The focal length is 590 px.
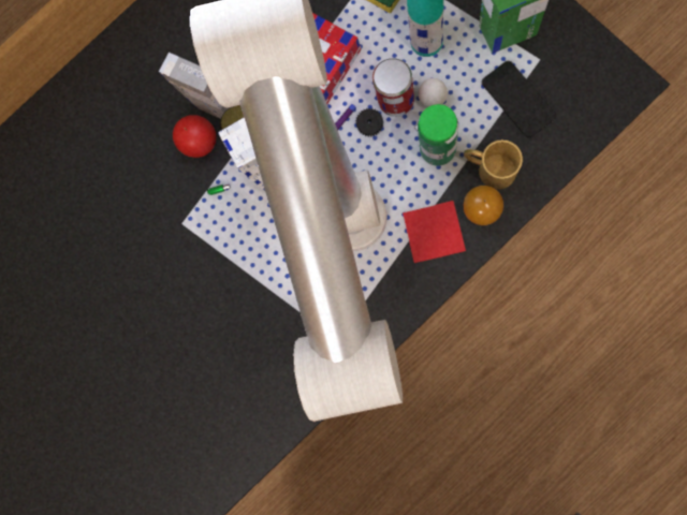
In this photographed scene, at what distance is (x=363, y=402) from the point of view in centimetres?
69.1

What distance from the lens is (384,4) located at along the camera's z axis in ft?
3.912

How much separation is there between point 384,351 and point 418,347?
3.976 feet

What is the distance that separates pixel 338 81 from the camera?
119.7 cm

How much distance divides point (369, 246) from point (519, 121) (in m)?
0.380

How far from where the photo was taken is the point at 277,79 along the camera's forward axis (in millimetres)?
600

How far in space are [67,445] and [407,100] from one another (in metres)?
0.941

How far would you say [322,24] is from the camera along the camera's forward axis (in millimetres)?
1177

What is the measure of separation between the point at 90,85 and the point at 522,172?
36.04 inches

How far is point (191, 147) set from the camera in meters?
1.178

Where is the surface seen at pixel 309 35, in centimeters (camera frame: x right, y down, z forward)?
(-3.2, -21.2, 57.3)

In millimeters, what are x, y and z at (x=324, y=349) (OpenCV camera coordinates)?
(-21, 105, 685)

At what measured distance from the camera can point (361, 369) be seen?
0.678 metres

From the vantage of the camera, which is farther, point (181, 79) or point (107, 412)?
point (107, 412)

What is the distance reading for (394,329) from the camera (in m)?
1.134

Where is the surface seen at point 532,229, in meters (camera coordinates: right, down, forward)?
(0.604, -0.090, 1.850)

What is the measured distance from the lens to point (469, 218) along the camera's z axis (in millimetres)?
1098

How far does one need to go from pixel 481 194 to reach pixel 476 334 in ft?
2.817

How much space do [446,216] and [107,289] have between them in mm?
692
